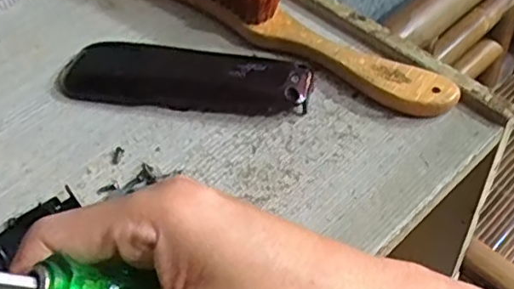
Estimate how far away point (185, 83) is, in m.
0.34
